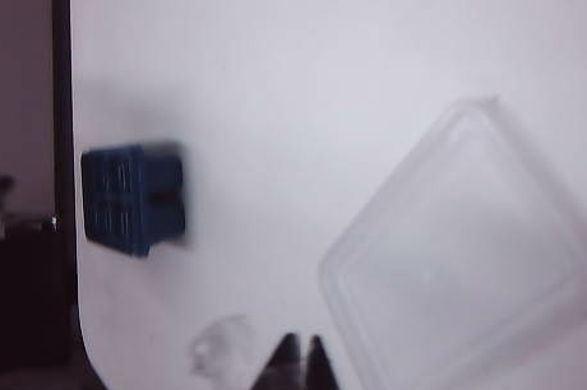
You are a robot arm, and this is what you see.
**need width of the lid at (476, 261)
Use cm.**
7.3 centimetres

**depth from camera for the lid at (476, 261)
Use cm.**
18.9 centimetres

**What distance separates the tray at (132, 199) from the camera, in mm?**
349 millimetres

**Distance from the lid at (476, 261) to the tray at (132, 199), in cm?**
23.7 centimetres

